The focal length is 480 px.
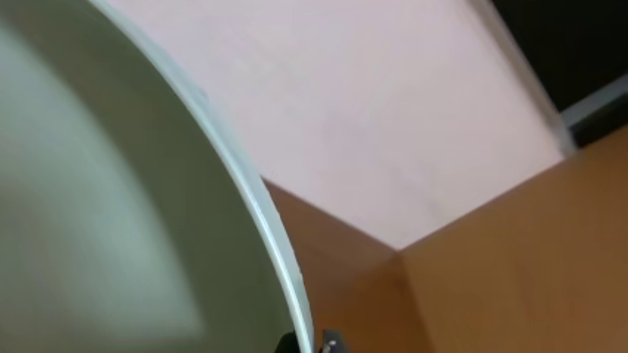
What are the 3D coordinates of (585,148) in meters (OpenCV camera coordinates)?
(0.476, -0.049, 0.851)

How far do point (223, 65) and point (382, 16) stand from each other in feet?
0.614

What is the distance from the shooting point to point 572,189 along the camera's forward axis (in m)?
0.836

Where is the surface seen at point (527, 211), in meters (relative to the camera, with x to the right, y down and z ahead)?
(0.385, 0.065, 0.874)

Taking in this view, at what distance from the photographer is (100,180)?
11.6 cm

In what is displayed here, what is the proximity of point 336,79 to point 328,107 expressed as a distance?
0.047 meters

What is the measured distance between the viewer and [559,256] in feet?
2.665

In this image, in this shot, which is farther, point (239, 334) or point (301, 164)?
point (301, 164)

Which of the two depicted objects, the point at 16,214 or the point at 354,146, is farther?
the point at 354,146

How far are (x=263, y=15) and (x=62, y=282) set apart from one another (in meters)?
0.430

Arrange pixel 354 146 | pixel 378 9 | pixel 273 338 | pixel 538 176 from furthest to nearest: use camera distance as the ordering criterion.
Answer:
1. pixel 538 176
2. pixel 354 146
3. pixel 378 9
4. pixel 273 338

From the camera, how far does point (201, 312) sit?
114 mm

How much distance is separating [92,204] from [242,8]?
0.417 metres

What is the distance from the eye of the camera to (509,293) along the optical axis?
33.13 inches

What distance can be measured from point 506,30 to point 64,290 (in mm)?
612

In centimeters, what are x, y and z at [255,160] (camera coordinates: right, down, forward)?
(-8.3, -2.3, 68.2)

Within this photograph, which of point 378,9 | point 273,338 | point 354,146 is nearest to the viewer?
point 273,338

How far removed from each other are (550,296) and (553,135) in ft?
0.878

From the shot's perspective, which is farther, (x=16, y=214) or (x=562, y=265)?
(x=562, y=265)

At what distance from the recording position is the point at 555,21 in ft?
2.043

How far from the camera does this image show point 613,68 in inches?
28.32

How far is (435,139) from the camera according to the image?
0.736 meters

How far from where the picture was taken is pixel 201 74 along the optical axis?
0.546 metres
